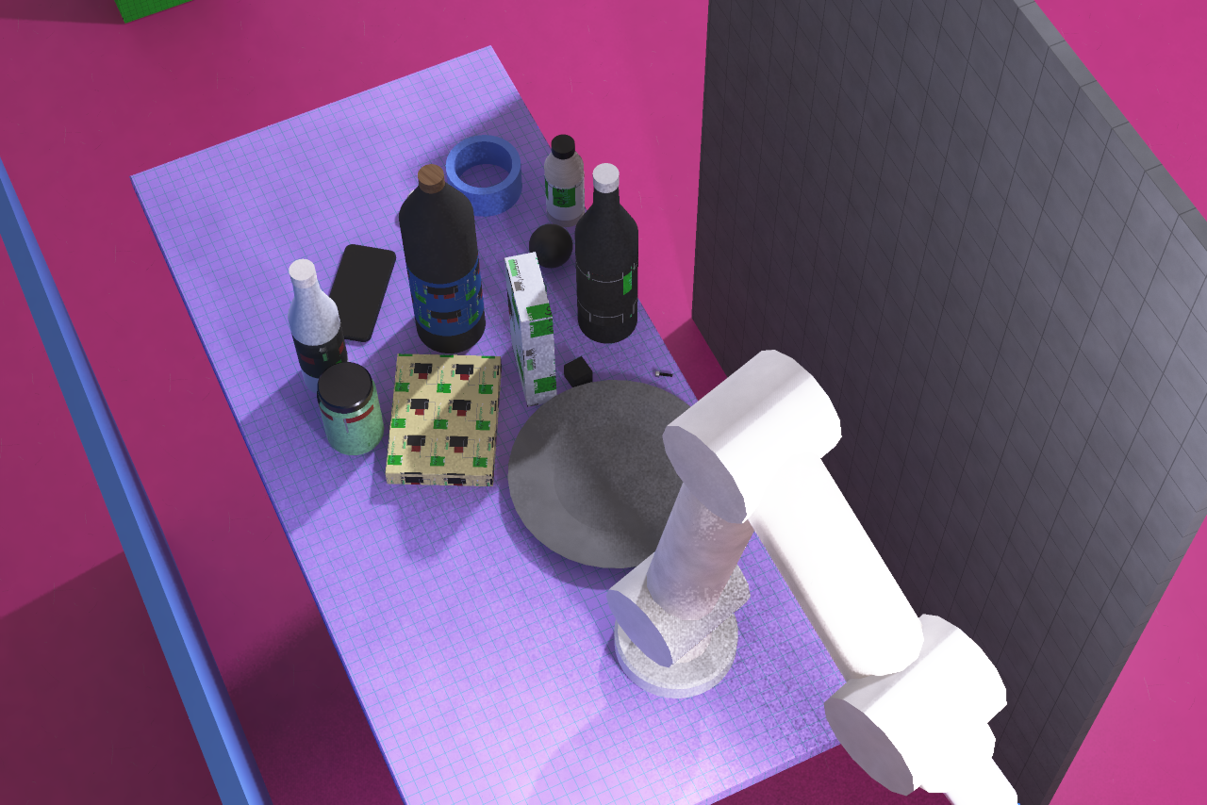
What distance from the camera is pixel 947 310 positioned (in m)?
2.530

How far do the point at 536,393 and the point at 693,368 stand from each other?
117.7cm

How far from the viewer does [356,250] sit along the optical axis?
101.10 inches

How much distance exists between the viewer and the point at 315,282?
90.38 inches

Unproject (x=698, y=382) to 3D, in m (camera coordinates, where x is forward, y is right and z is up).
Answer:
(3.564, 0.171, 0.036)

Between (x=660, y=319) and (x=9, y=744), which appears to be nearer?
(x=9, y=744)

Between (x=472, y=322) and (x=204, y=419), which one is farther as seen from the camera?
(x=204, y=419)

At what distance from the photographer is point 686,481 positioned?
1.784 meters

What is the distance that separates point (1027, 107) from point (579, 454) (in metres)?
0.680

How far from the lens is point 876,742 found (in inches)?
66.51

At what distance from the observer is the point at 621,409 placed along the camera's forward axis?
2.440 meters

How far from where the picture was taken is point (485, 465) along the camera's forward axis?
7.810 feet

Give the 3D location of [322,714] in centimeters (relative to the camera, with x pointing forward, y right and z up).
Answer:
(324.2, -46.1, -51.2)

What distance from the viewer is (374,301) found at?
2.527 metres

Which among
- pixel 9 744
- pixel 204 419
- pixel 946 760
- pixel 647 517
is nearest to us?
pixel 946 760

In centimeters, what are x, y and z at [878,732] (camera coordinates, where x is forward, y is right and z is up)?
(167.3, 23.2, -27.9)

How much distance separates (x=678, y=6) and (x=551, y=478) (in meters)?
1.872

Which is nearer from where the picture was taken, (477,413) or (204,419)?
(477,413)

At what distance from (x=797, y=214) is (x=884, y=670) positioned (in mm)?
1314

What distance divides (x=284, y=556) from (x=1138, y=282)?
1.783m

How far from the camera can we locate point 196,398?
3556mm

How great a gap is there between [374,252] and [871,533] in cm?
101.3

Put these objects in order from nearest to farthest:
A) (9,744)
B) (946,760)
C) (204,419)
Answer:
(946,760) < (9,744) < (204,419)
